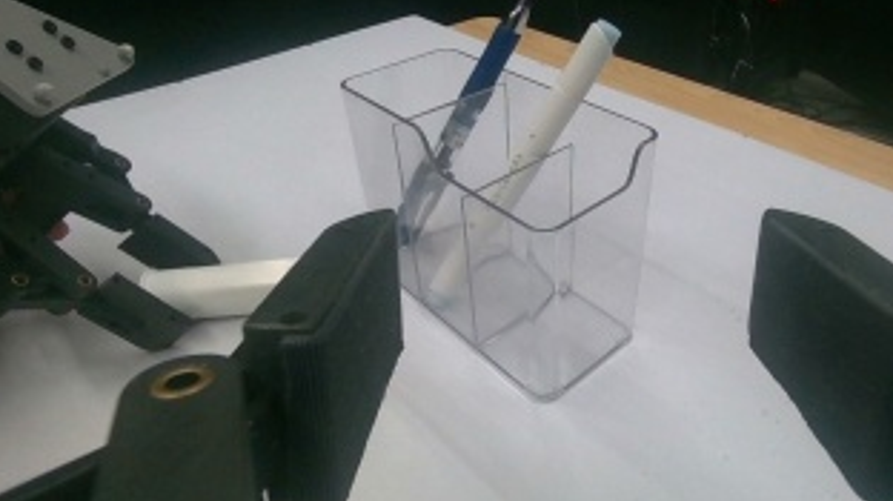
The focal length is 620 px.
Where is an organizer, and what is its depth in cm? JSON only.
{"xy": [536, 296], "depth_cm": 21.8}
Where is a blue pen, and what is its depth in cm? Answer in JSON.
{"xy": [425, 187], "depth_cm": 24.5}
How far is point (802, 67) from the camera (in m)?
1.941
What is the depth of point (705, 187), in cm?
38.3
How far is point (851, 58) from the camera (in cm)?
175.2
